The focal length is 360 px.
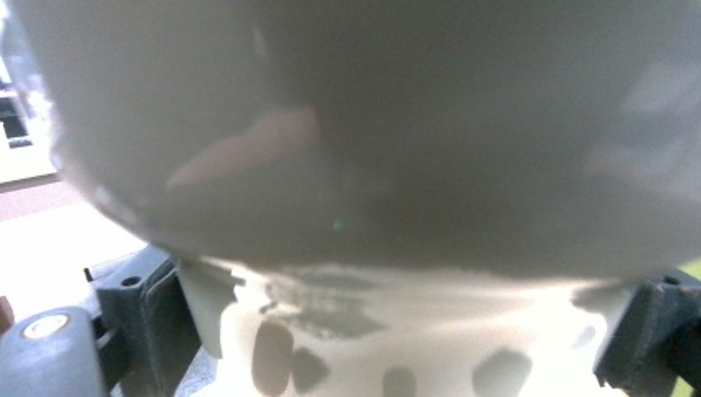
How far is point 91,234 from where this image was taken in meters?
1.220

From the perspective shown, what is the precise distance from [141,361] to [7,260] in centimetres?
145.9

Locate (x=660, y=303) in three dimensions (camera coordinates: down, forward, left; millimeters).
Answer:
(18, 62, -54)

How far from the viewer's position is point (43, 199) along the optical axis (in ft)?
3.668

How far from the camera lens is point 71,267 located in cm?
120.9

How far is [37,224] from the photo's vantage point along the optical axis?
1.122 meters

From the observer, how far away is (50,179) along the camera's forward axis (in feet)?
3.660

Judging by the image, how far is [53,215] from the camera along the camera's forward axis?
1.142 meters

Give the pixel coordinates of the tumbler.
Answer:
(364, 149)

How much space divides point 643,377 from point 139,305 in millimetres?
95

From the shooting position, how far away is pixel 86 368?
2.11 inches

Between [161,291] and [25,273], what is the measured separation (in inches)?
58.25

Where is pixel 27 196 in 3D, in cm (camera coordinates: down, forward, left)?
(-0.8, 108.9, 98.9)

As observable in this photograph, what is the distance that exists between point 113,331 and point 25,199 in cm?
139.8

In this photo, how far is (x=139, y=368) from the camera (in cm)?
6.8
